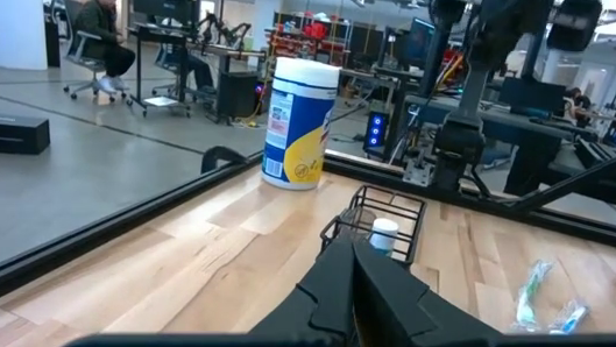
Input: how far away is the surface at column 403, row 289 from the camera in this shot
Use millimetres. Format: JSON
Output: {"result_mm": 72}
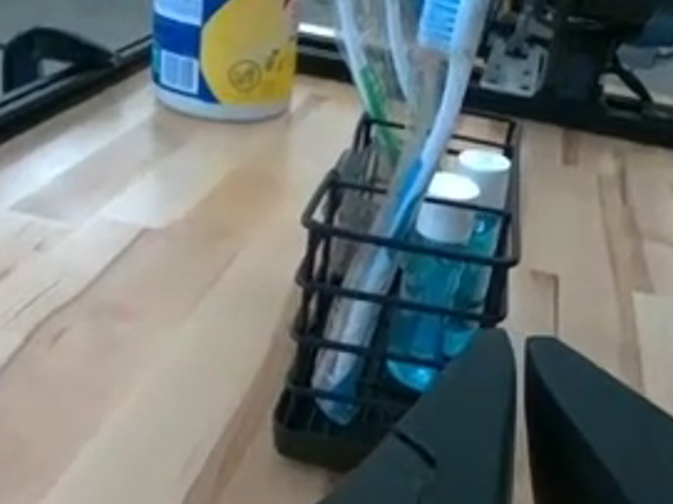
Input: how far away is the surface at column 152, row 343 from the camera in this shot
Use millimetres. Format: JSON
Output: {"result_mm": 397}
